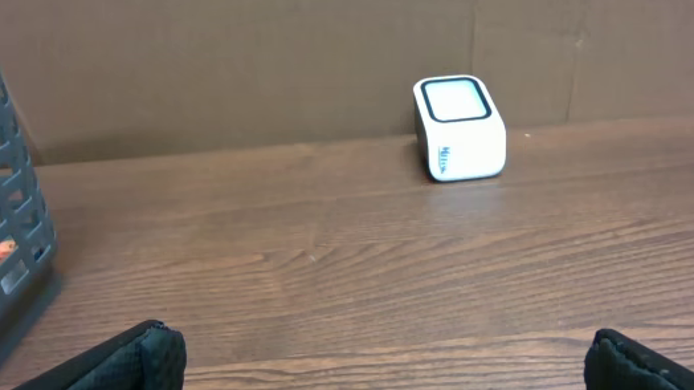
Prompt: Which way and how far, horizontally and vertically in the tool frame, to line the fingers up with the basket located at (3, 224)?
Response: Left 0.272 metres and down 0.083 metres.

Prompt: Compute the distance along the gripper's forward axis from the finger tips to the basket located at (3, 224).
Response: 0.195 metres.

